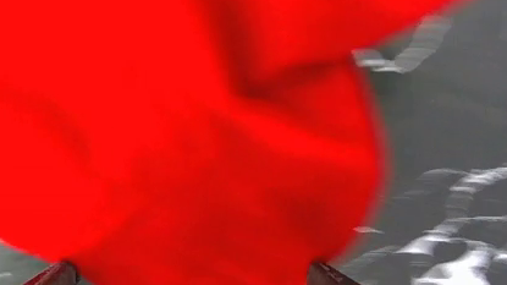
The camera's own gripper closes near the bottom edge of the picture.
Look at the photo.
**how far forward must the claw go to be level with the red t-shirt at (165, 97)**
0.028 m

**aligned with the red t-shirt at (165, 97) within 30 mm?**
no

